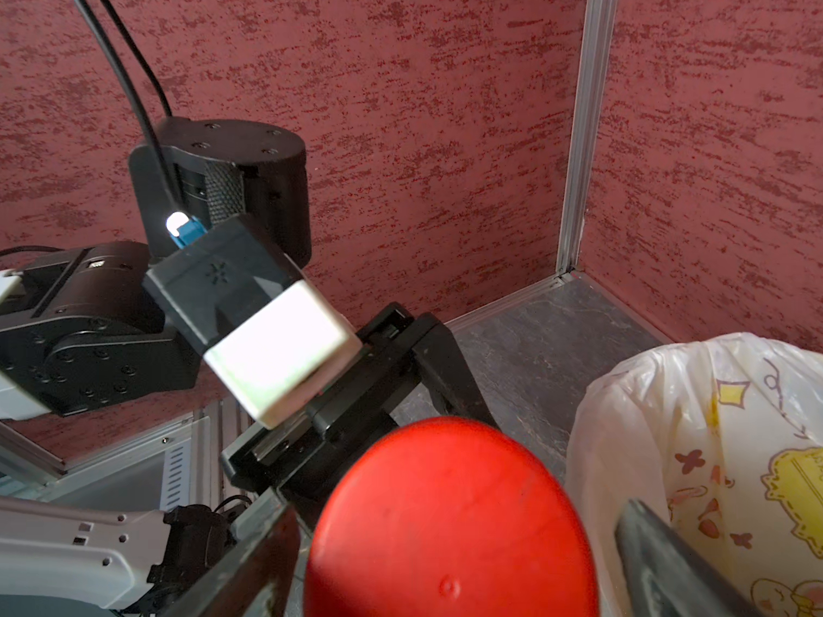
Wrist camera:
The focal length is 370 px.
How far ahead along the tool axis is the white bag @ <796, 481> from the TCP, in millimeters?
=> It's 130 millimeters.
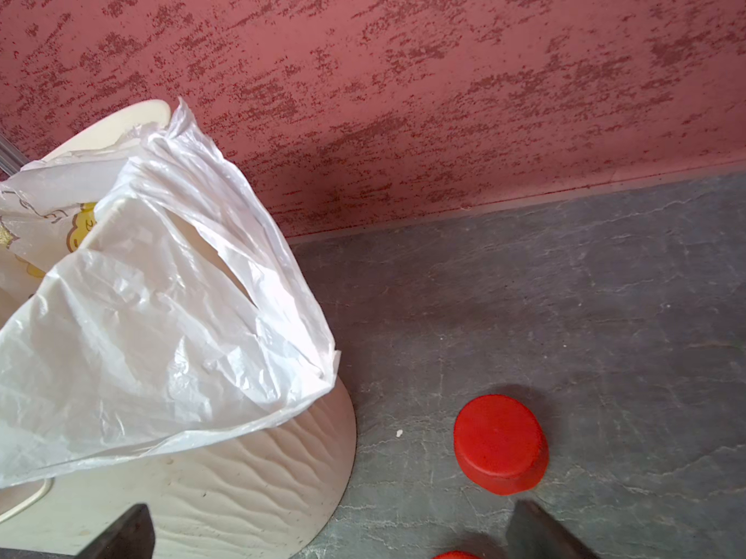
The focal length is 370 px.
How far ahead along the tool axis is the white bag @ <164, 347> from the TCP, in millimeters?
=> It's 68 millimeters.
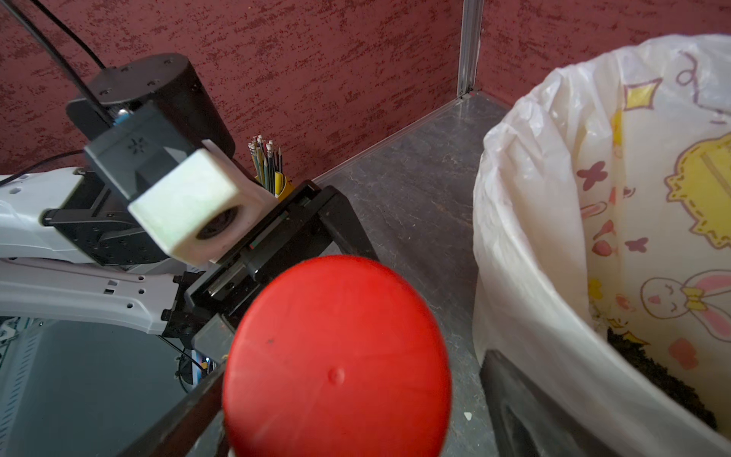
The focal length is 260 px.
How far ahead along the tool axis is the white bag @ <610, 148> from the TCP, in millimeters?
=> It's 148 millimeters.
